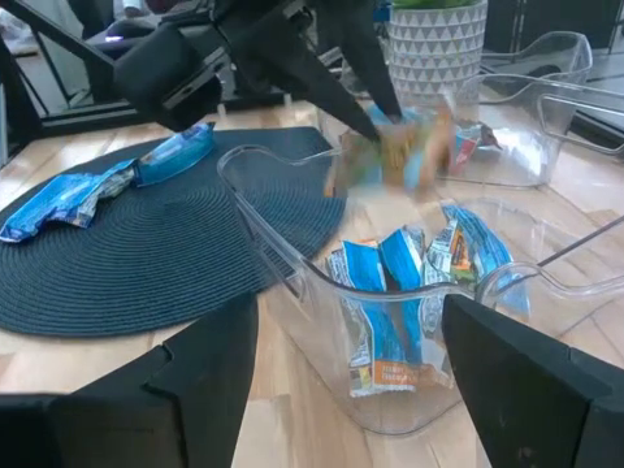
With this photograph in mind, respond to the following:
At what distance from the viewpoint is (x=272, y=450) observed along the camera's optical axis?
0.214m

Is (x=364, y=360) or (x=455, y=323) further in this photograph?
(x=364, y=360)

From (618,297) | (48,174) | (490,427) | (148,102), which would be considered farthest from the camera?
(48,174)

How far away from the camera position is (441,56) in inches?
22.26

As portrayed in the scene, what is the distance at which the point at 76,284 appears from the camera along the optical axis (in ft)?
1.123

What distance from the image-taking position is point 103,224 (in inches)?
16.35

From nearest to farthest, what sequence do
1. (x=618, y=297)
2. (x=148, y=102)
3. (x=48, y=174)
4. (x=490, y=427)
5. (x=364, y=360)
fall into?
(x=490, y=427)
(x=148, y=102)
(x=364, y=360)
(x=618, y=297)
(x=48, y=174)

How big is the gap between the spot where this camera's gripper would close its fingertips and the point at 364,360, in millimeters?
139

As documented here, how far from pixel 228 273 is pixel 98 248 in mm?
137

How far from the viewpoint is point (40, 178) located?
1.762ft

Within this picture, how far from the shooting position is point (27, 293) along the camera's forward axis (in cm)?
33.9

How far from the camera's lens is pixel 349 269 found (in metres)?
0.284

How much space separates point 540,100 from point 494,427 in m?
0.336

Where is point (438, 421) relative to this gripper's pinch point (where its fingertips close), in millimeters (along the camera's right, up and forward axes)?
(56, -79, 109)

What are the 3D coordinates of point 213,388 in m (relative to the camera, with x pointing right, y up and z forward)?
(-0.017, -0.026, 0.071)

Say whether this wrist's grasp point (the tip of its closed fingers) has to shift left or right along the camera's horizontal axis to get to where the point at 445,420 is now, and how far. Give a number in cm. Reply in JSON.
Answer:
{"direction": "right", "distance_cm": 5.9}

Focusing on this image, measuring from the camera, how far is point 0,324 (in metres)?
0.312

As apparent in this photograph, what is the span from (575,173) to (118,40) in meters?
1.055

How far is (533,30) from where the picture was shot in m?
3.797

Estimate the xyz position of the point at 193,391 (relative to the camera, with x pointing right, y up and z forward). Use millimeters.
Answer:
(-18, -23, 62)

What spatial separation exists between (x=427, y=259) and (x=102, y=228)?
0.312 meters

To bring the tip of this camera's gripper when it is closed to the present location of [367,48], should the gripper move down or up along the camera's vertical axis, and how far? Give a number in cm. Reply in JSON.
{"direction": "up", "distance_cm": 11.7}

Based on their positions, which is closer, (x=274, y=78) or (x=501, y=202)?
(x=274, y=78)

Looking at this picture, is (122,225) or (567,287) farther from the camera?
(122,225)

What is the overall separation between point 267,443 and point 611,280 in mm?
250

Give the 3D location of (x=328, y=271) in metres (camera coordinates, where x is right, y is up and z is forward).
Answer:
(0.012, -0.028, 0.316)

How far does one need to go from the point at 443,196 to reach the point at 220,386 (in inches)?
14.07
